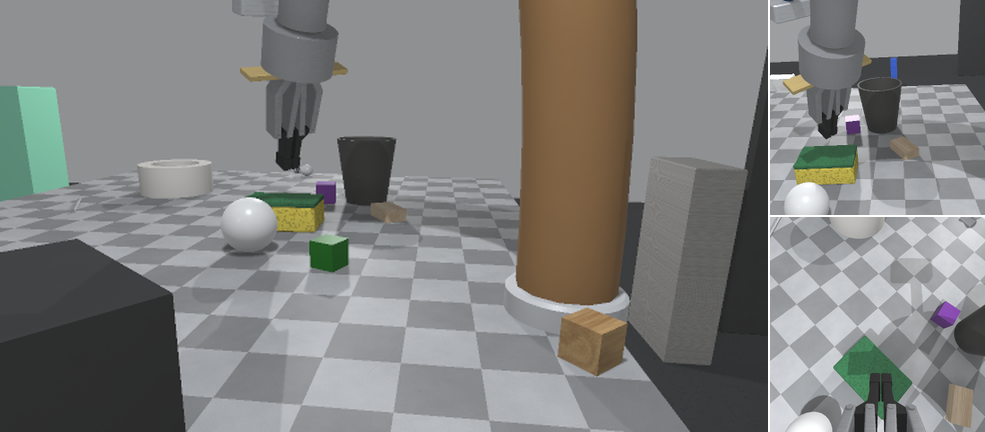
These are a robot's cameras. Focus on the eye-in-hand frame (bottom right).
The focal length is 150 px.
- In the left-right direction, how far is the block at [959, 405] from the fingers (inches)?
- Right by 4.6 inches.
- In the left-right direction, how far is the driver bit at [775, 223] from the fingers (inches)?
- Left by 7.9 inches.
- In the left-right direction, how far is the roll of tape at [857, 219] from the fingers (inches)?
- Left by 1.6 inches.
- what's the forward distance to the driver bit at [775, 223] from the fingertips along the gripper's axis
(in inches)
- ~6.3 inches.
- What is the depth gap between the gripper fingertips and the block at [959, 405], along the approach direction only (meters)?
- ~0.050 meters.
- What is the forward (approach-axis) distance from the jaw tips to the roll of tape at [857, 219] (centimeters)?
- ~13.5 centimeters.
